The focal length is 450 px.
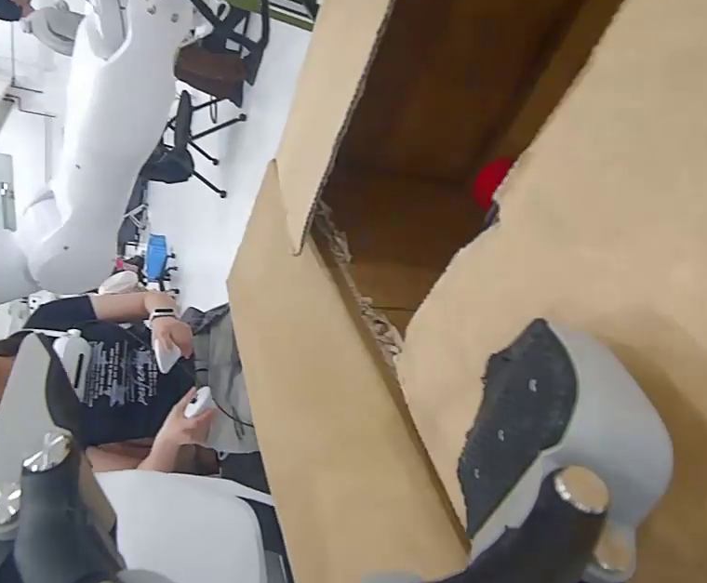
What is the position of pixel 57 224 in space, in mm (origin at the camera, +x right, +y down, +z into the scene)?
(-312, -71, 425)

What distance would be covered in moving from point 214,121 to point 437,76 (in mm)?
3383

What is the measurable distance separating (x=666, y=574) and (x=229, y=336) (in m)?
1.005

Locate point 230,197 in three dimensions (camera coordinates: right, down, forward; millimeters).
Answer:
(-857, -638, 2968)

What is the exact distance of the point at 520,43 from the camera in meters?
0.298

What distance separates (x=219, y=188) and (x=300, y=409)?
10.604 feet

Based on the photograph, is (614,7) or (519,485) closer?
(519,485)

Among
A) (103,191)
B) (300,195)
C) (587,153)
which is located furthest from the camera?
(103,191)

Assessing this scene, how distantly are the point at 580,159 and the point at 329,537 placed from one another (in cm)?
17.2

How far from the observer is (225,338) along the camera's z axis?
102.1cm

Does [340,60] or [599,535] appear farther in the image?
[340,60]

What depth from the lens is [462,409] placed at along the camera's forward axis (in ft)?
0.446

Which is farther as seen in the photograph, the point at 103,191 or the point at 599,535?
the point at 103,191

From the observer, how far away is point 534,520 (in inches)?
2.69

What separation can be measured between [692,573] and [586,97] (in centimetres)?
9.9

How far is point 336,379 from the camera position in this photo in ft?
0.651

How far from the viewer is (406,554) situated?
0.149m

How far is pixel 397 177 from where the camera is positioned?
0.333m

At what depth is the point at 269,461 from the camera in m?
0.247

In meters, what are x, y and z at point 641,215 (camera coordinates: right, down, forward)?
(0.056, -0.015, 0.094)

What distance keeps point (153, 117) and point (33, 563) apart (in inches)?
16.17

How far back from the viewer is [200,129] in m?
3.336

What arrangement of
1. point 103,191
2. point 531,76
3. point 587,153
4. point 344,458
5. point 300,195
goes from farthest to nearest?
point 103,191 → point 531,76 → point 300,195 → point 344,458 → point 587,153
